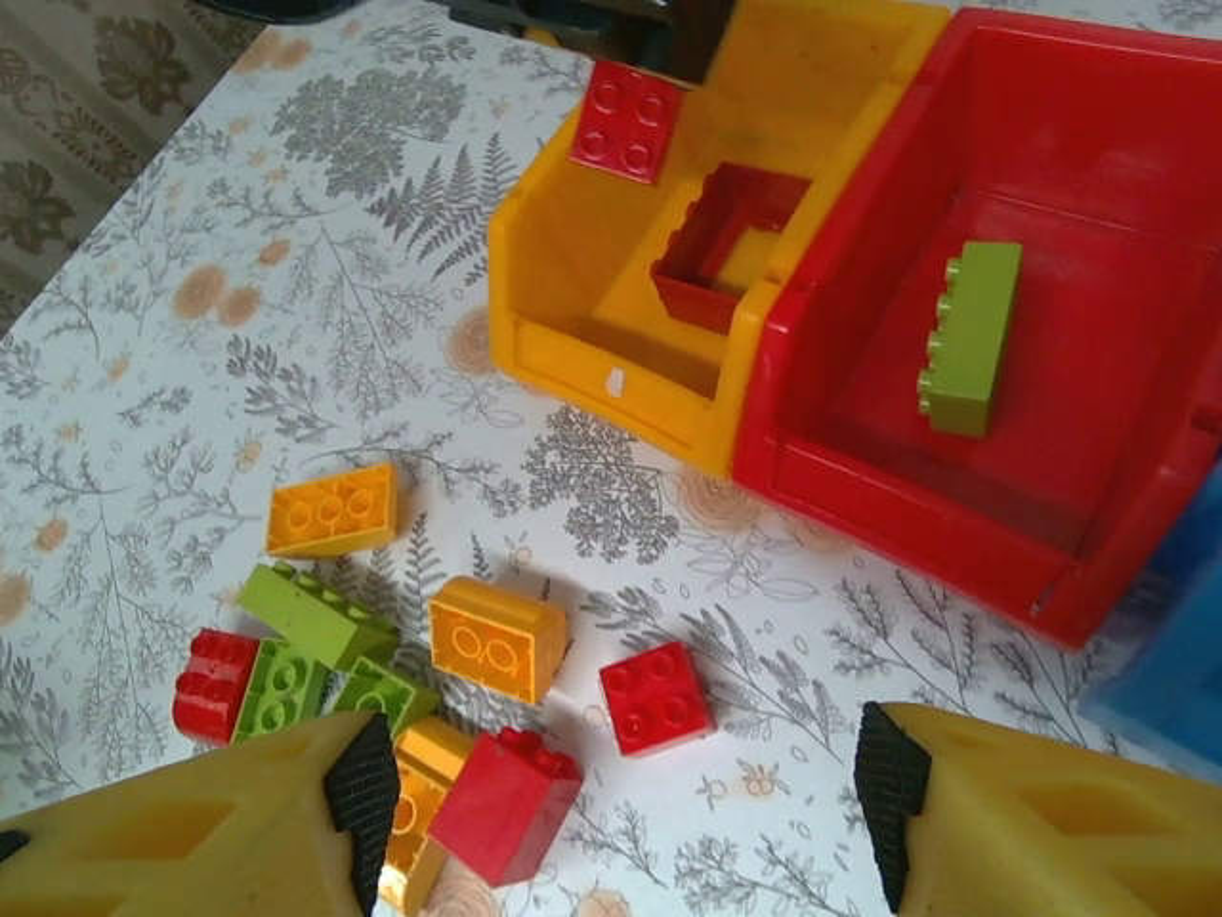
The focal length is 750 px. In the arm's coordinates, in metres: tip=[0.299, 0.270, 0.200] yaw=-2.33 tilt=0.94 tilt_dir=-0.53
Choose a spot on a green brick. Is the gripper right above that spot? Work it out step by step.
Green brick: pixel (970, 333)
Spot straight below the gripper: (791, 794)
Error right in the image ≈ 0.084 m
Error up in the image ≈ 0.141 m
Image right, in the arm's axes = (cos(yaw), sin(yaw)) = (cos(-2.33), sin(-2.33)) = (-0.688, -0.725)
Image up, in the arm's axes = (-sin(yaw), cos(yaw)) = (0.725, -0.688)
Move = error right * image right + error up * image up = 0.084 * (-0.688, -0.725) + 0.141 * (0.725, -0.688) = (0.044, -0.158) m
Target = tip + move = (0.299, 0.270) + (0.044, -0.158) = (0.343, 0.112) m
Length of the move = sqrt(0.044^2 + (-0.158)^2) = 0.164 m
Lined up (within 0.02 m)? 0.164 >= 0.02, so no
